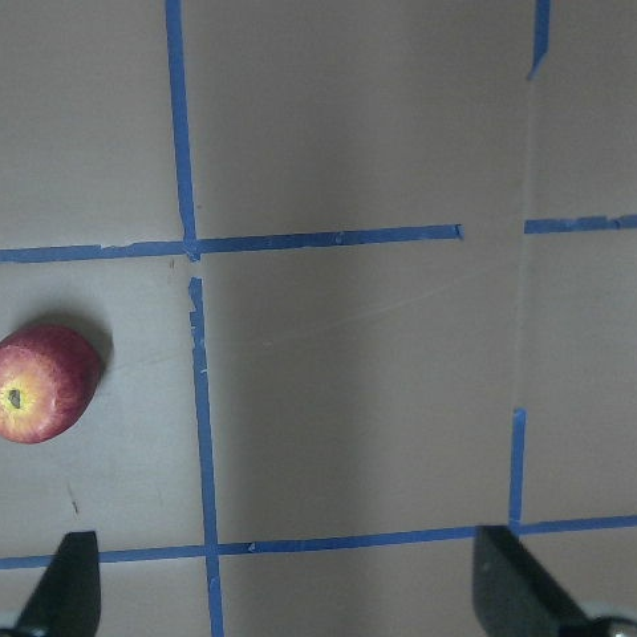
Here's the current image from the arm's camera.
| end effector to the dark maroon-red apple at <37, 377> axial (inches) | 8.8 |
| the dark maroon-red apple at <37, 377> left-right offset (inches) | left 5.4 |
